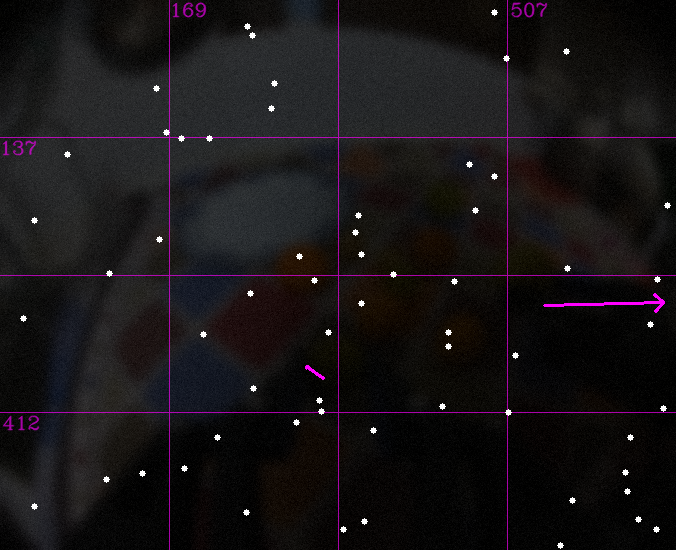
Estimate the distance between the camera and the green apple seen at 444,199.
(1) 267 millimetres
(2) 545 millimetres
(1)
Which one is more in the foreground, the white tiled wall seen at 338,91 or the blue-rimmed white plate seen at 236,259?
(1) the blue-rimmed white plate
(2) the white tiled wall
(1)
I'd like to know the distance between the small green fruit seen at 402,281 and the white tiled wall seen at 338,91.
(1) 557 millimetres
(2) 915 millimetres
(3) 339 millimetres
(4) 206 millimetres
(3)
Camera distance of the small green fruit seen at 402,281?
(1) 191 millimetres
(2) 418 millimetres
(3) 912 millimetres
(1)
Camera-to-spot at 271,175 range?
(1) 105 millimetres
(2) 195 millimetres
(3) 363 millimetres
(3)
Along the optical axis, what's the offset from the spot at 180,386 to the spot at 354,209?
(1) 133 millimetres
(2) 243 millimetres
(1)
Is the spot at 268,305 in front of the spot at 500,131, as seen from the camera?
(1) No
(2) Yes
(2)
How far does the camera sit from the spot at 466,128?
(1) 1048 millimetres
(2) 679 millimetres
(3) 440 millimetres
(3)
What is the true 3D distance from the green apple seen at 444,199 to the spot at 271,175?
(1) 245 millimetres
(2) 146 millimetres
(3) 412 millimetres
(1)
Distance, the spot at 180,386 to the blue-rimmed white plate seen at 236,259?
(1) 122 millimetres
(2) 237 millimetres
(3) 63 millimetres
(1)
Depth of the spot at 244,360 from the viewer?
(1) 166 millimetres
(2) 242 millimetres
(1)
